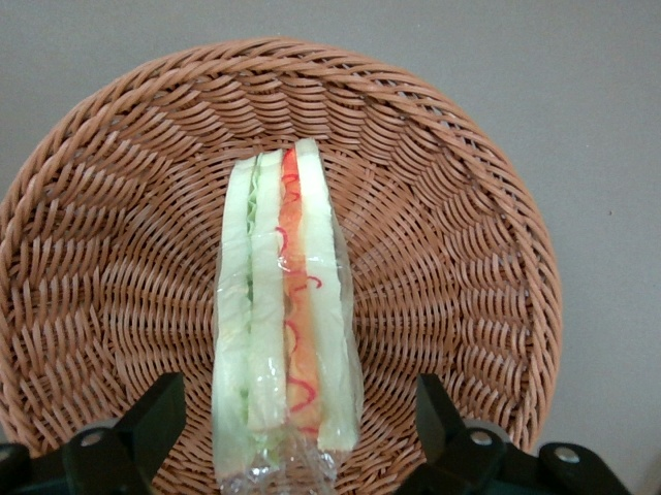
Input: Which is closest to the camera between pixel <492, 95> and pixel <544, 283>?
Output: pixel <544, 283>
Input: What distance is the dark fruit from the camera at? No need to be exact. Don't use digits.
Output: not in the image
Input: Which lies at a shorter distance from the camera: pixel <171, 84> or pixel <384, 423>?
Output: pixel <171, 84>
Input: Locate a sandwich with one point.
Output: <284, 330>
